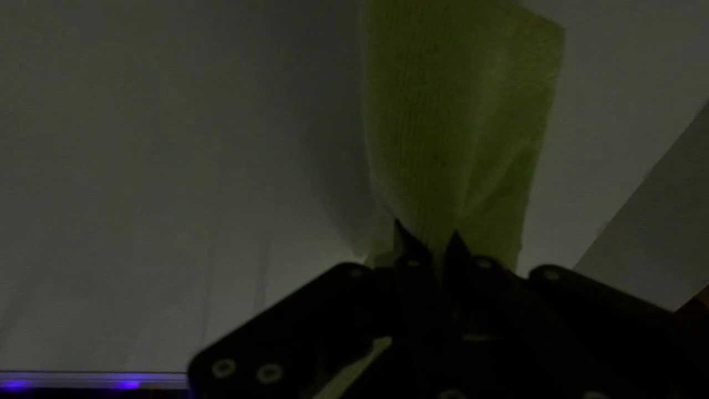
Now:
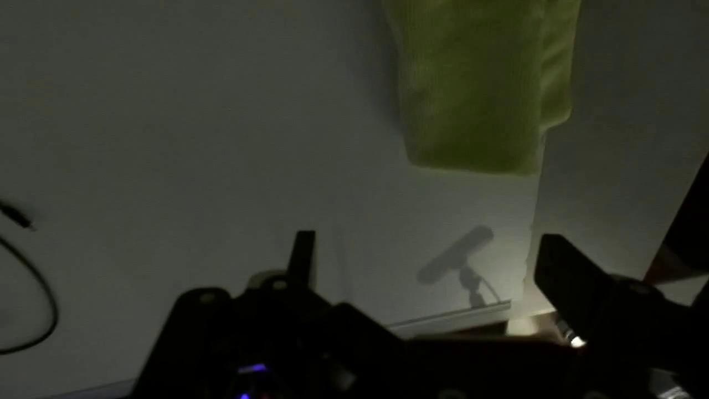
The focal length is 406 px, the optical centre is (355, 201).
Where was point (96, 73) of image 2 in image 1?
out of view
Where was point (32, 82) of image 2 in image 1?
out of view
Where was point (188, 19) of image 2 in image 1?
out of view
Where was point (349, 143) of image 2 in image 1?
hidden
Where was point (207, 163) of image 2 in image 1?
[256, 131]
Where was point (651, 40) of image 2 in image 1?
out of view
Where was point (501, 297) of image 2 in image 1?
hidden
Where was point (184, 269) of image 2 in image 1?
[152, 249]
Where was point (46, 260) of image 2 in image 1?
out of view
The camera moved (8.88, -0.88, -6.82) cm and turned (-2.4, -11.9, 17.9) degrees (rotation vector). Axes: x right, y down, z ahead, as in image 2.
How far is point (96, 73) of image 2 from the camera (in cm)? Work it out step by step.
Match in image 1: out of view, so can't triangulate
Depth by eye ≈ 24.3 cm
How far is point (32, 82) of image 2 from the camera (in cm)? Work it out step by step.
Match in image 1: out of view, so can't triangulate
Depth by eye ≈ 24.0 cm
